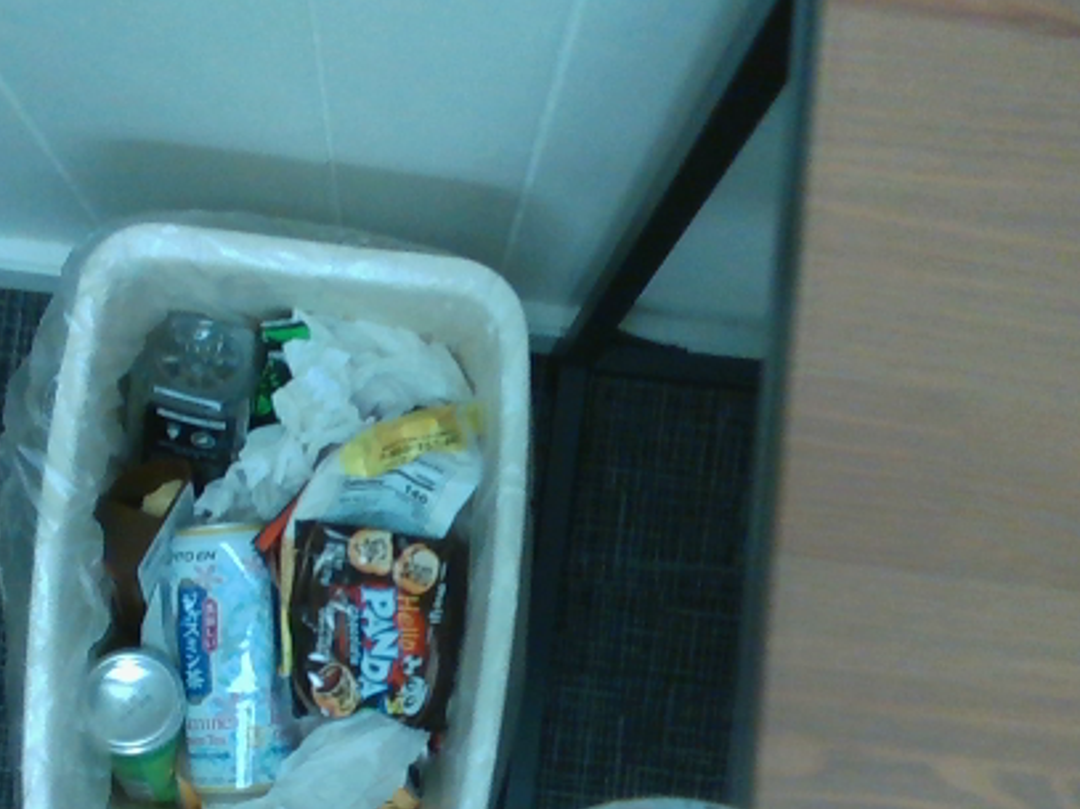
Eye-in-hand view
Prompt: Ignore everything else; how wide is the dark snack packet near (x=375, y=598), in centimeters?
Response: 8.4cm

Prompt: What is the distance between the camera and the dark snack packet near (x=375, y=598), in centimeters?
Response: 78.9cm

